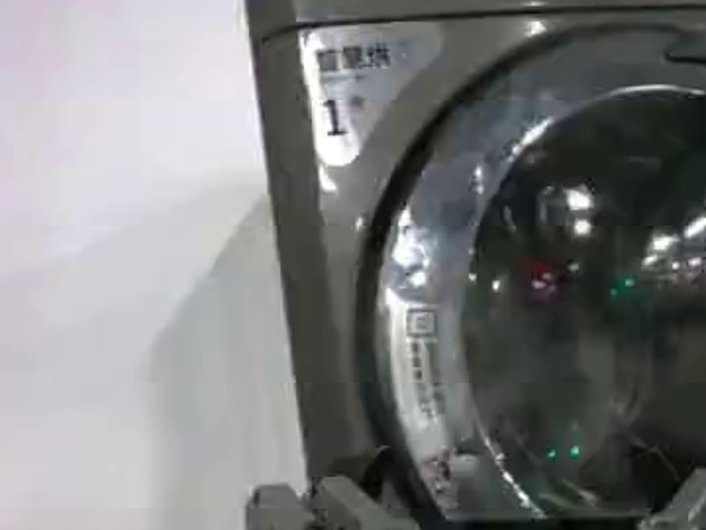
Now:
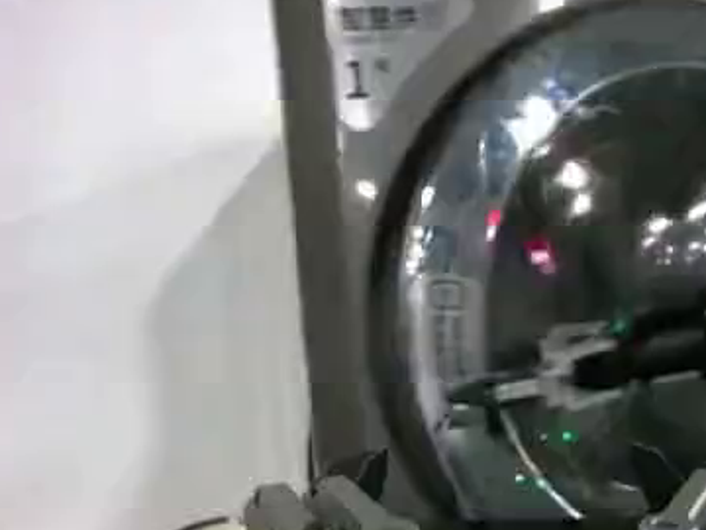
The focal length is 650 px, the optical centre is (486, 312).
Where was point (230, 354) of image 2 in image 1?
[233, 395]
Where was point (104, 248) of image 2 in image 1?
[106, 296]
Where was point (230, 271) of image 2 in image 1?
[230, 313]
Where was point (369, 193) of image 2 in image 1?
[351, 226]
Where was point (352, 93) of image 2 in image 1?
[330, 131]
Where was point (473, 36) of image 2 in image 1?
[446, 70]
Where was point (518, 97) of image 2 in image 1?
[493, 125]
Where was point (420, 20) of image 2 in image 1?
[393, 58]
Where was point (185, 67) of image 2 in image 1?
[180, 116]
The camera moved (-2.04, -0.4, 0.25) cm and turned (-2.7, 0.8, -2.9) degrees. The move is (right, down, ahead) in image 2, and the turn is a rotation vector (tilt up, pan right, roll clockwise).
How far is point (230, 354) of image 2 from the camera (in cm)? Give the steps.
In image 1: (233, 395)
Lens distortion: small
With the camera's turn undone = (233, 395) rotated by (2.7, -0.8, 2.9) degrees = (221, 351)
Parallax in x = 221 - 230 = -9 px, too small to triangulate
Depth by eye ≈ 131.1 cm
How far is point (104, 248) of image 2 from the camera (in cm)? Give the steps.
In image 1: (106, 296)
Lens distortion: small
With the camera's turn undone = (106, 296) rotated by (2.7, -0.8, 2.9) degrees = (95, 245)
Parallax in x = 95 - 104 = -9 px, too small to triangulate
Depth by eye ≈ 125.9 cm
